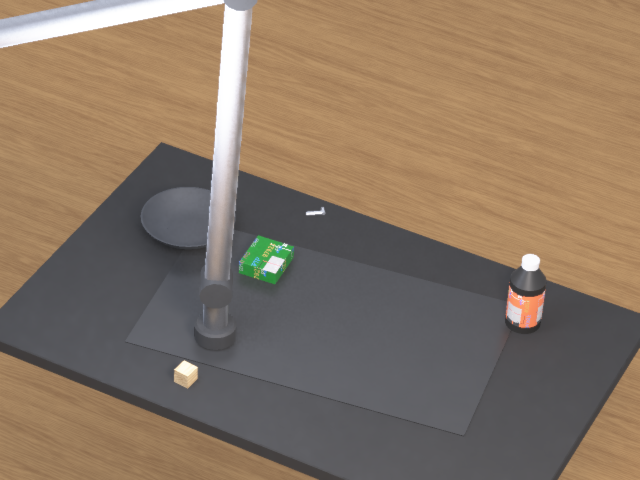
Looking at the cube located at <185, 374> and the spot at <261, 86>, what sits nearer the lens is the cube located at <185, 374>.
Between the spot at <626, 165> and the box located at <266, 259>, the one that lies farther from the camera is the spot at <626, 165>.
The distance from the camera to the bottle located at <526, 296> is 4.0 m.
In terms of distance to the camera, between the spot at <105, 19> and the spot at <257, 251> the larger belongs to the spot at <257, 251>.
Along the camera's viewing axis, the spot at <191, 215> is 4.3 m out.
